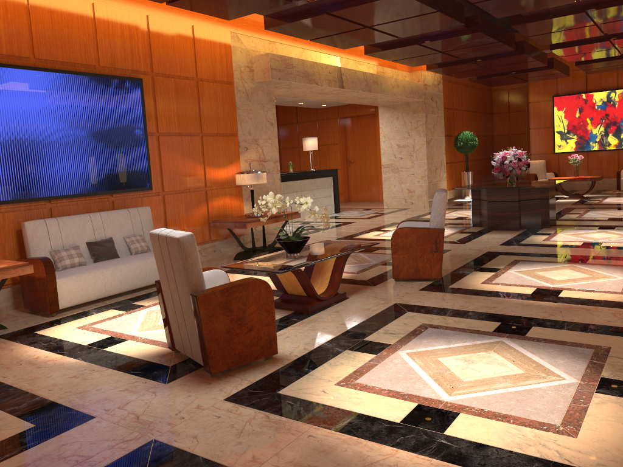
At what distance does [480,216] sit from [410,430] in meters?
7.49

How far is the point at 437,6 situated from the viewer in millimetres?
7304

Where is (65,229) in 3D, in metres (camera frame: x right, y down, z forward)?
(-2.69, 0.19, 5.90)

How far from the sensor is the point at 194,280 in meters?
3.47

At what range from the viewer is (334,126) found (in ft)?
55.3

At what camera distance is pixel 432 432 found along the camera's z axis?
2.66 m

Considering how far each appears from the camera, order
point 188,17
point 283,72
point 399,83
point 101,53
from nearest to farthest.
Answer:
point 101,53 → point 188,17 → point 283,72 → point 399,83

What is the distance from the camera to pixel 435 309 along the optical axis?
186 inches

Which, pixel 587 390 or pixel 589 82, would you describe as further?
pixel 589 82

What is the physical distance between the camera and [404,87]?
12815mm

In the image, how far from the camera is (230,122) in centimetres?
842

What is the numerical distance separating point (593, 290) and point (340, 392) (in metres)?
3.10

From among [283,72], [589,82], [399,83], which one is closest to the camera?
[283,72]

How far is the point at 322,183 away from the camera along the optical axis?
529 inches

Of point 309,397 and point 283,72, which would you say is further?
point 283,72

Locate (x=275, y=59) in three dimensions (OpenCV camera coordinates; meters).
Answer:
(-0.59, -2.50, 8.82)

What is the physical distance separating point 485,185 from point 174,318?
726cm

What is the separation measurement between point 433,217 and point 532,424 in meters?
3.28

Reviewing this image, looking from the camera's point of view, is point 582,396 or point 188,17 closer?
point 582,396

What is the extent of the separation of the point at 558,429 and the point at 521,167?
7.32 metres

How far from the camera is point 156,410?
3101 millimetres

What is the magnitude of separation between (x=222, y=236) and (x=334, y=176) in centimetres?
598

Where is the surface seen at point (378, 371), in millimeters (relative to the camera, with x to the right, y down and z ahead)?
(431, 1021, 3456)
